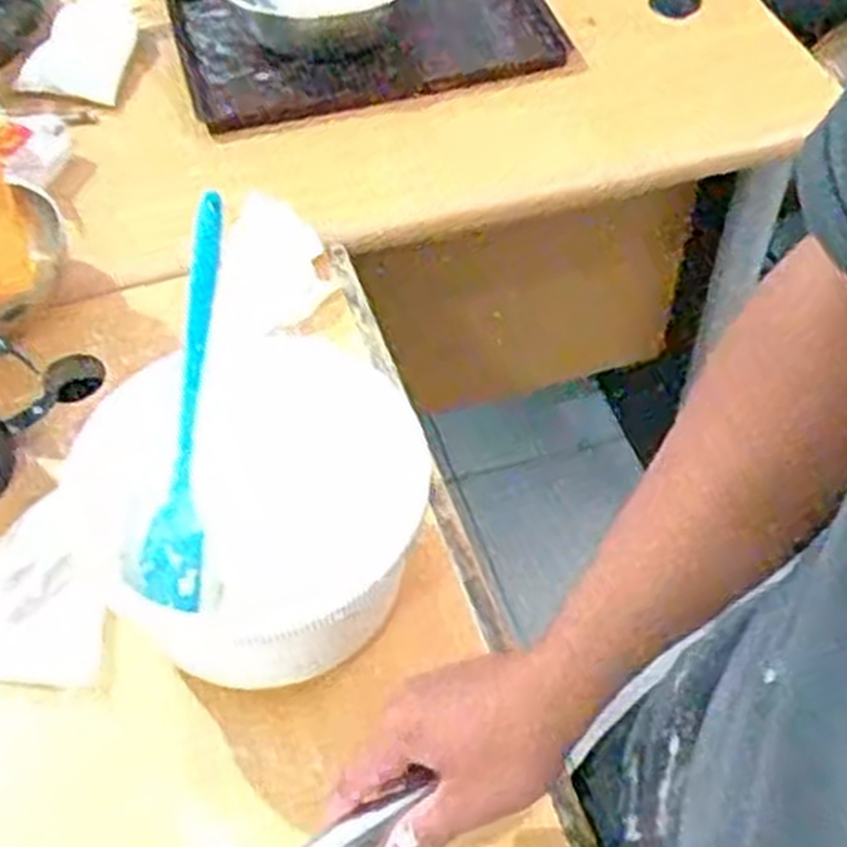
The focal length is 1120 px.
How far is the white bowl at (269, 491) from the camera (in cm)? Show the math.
Edge pixels: (64, 486), (431, 486)
Real size ≈ 23.8 cm
Size in the image = 431 − 64 = 367 px
Distance from the camera = focal length × real size ÷ size in the image = 1120 × 23.8 ÷ 367 = 72.6 cm
